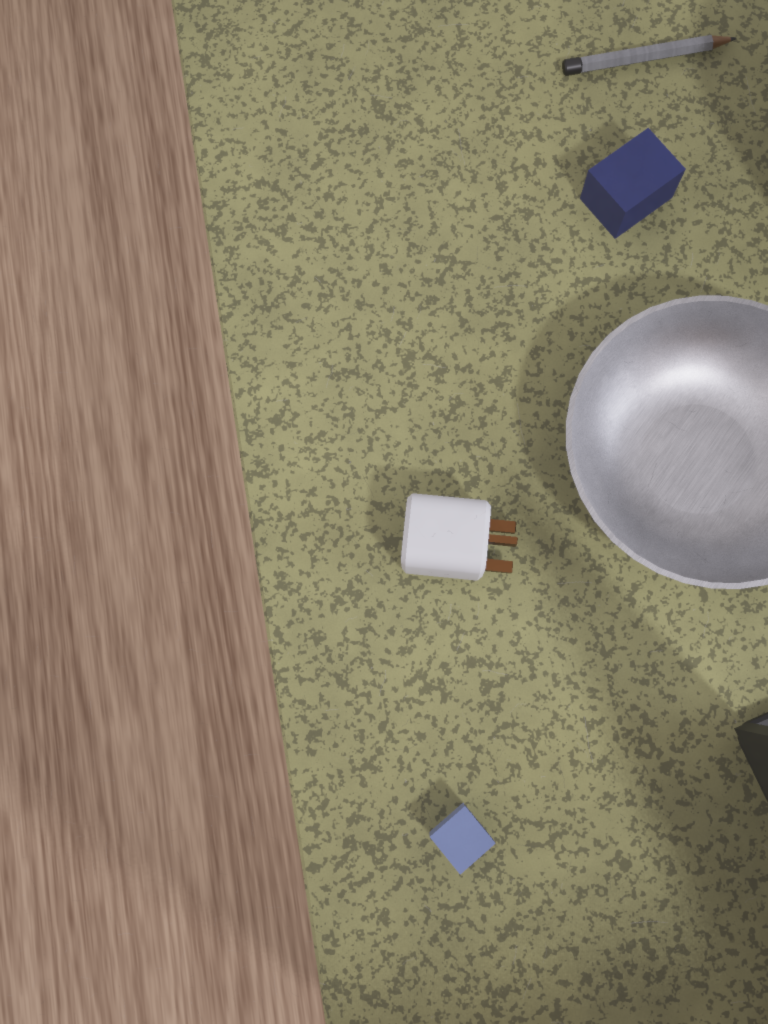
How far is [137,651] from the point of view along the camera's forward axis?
4.626 feet

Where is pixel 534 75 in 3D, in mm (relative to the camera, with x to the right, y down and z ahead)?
(93, -268, 616)

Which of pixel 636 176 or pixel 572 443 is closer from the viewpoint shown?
pixel 572 443

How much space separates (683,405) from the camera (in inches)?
22.23

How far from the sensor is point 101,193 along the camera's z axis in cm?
156.0

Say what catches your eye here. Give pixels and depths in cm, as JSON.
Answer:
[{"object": "block", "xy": [461, 838], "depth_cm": 50.3}, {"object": "pencil", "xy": [643, 54], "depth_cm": 60.6}]

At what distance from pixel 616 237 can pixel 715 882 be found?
362 mm

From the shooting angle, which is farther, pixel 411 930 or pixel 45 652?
pixel 45 652

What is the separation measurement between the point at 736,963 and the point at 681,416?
0.288 m

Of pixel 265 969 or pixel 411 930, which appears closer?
pixel 411 930

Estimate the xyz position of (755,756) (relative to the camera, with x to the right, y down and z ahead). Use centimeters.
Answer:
(18.5, 12.2, 50.0)

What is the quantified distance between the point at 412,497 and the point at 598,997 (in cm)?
27.0

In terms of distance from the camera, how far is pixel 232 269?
23.49 inches

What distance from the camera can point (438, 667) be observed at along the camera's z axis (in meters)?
0.544

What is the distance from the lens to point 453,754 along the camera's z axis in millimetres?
534

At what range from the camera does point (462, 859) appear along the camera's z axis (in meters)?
0.501

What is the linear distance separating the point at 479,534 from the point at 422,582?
55mm

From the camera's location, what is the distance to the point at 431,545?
0.515 meters
